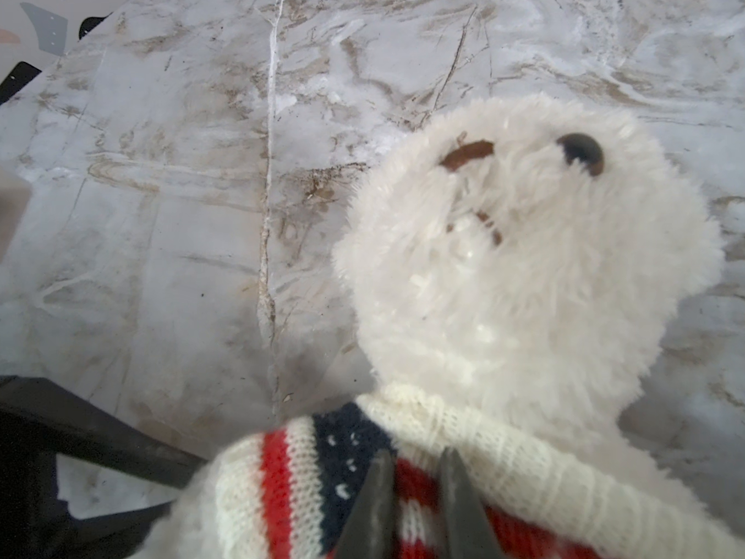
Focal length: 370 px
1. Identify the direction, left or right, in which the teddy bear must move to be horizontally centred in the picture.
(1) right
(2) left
2
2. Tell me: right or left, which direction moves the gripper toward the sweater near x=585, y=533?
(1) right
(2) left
1
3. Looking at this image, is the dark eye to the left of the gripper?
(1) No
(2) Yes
1
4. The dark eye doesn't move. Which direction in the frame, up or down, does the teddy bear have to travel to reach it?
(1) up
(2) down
1
